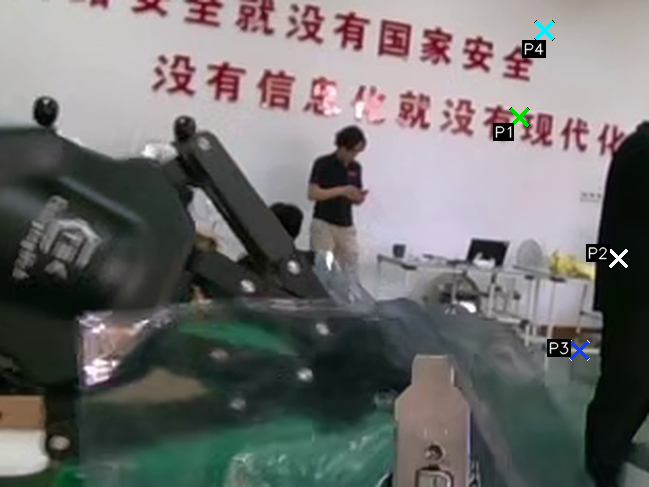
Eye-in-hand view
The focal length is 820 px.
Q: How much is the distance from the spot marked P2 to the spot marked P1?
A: Roughly 4.06 meters.
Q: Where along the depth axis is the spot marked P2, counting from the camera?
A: Roughly 2.87 meters.
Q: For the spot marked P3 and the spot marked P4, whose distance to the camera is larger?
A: The spot marked P4.
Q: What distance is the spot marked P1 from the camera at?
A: Roughly 6.74 meters.
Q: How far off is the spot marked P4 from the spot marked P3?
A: Roughly 2.78 meters.
